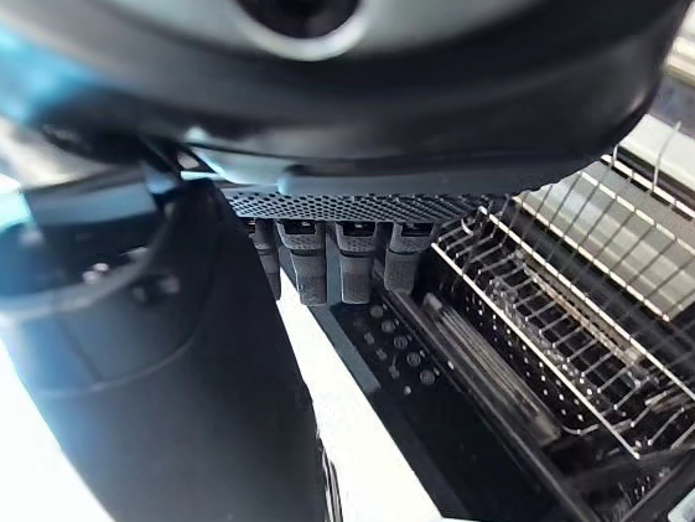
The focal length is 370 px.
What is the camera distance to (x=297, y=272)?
15.8 cm

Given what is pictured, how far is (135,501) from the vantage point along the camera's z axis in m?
0.06

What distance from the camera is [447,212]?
0.09m

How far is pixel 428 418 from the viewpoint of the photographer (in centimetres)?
37.5

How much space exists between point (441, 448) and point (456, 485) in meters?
0.03

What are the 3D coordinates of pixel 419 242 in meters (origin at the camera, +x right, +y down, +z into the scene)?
(0.026, -0.007, 0.135)

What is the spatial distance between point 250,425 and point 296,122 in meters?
0.05

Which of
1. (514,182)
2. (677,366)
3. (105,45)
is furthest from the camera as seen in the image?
(677,366)

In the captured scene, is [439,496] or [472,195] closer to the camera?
[472,195]

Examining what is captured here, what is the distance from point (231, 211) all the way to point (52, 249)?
0.03 metres

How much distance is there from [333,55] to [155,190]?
0.03m

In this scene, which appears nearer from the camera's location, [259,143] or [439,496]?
[259,143]

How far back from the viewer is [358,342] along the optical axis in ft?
1.34

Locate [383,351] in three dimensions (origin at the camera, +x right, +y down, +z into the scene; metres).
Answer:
(0.040, 0.100, 0.411)

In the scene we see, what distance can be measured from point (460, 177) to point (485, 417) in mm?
385

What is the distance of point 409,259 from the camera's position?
0.15 meters

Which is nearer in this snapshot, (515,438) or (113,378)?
(113,378)

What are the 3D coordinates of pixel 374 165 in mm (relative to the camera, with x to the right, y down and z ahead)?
(4, -15, 61)

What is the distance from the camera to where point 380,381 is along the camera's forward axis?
1.267 ft

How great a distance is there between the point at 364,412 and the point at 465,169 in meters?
0.32

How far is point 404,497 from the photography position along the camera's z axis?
30.4cm

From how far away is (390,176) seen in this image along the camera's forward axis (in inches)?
2.49

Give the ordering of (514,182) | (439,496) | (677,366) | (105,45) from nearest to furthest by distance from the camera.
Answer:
(105,45), (514,182), (439,496), (677,366)
